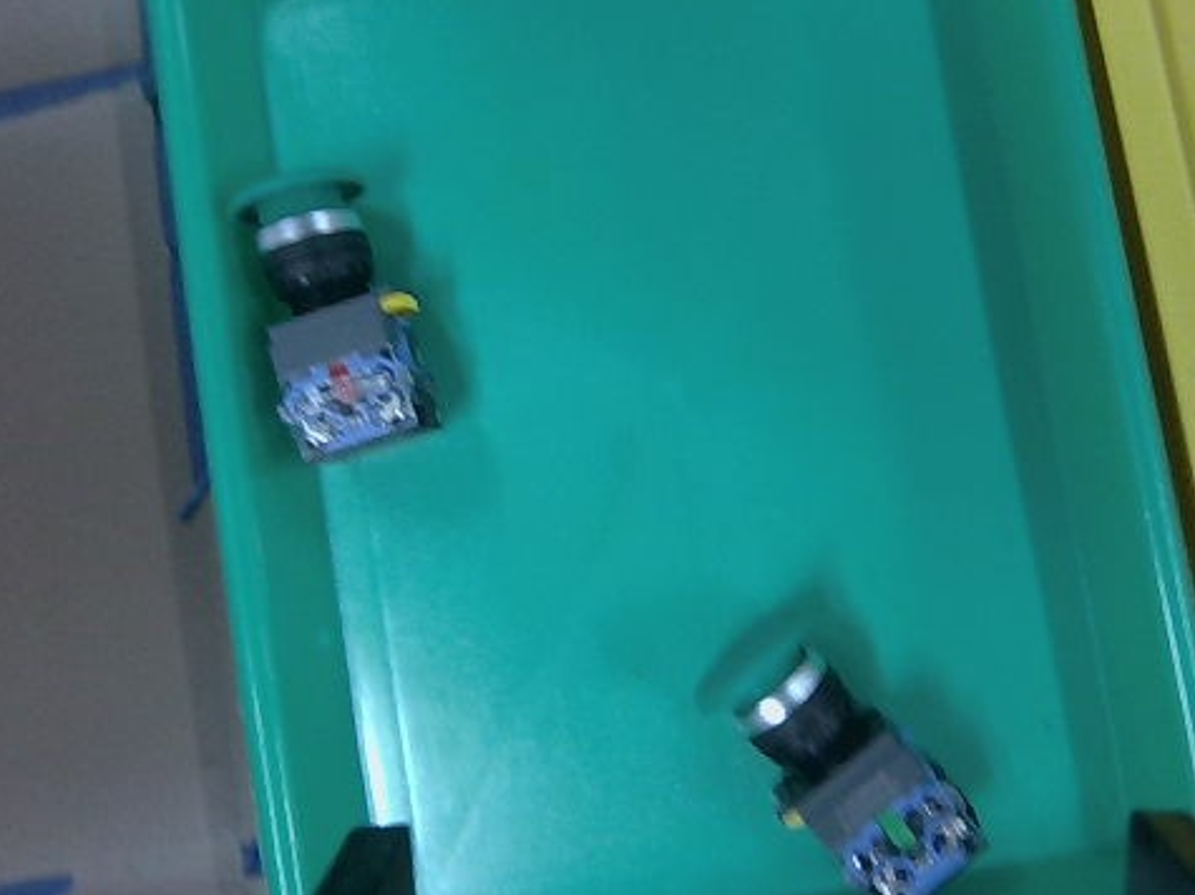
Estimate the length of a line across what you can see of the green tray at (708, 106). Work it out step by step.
Real size ≈ 24.7 cm
Opposite edges: (214, 473), (1138, 343)
Size in pixels = √((1138 − 214)² + (473 − 343)²) = 933 px
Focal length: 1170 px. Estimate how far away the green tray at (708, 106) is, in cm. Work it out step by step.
Distance = focal length × real size / size in pixels = 1170 × 24.7 / 933 = 31.0 cm
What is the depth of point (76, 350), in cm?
34.8
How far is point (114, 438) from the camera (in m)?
0.346
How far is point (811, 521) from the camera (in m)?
0.331
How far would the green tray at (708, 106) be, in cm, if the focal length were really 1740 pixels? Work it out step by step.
Distance = focal length × real size / size in pixels = 1740 × 24.7 / 933 = 46.1 cm
